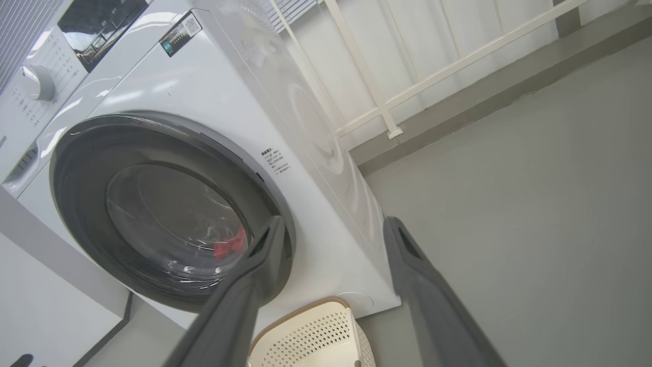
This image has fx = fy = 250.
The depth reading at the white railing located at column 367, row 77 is 107.3 centimetres.
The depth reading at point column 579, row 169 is 59.4 centimetres.
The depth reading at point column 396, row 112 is 126.0 centimetres.
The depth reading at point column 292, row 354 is 60.9 centimetres.
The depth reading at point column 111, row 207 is 49.4 centimetres.
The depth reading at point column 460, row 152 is 94.5 centimetres.
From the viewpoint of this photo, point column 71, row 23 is 34.8 centimetres away.
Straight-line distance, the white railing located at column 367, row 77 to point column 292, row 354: 103.8 centimetres.
